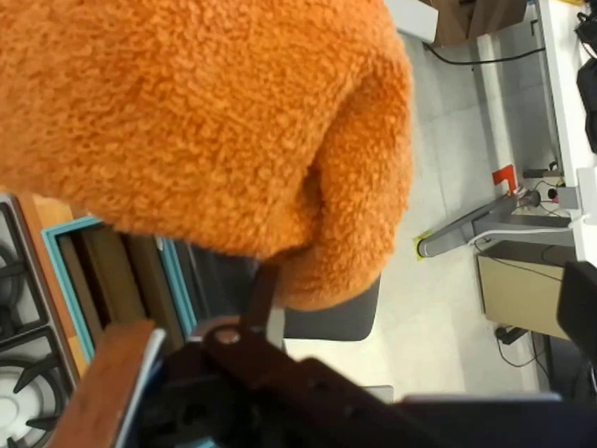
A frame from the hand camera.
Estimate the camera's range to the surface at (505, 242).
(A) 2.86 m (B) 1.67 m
B
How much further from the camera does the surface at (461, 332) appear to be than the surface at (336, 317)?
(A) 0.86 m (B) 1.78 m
A
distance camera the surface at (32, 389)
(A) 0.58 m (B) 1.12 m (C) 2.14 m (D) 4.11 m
A
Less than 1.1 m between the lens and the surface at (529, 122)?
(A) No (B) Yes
A
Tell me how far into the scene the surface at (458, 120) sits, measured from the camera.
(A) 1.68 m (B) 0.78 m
A
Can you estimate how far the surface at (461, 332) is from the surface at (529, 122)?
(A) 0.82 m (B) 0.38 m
A
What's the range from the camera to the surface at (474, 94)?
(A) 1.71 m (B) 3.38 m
A
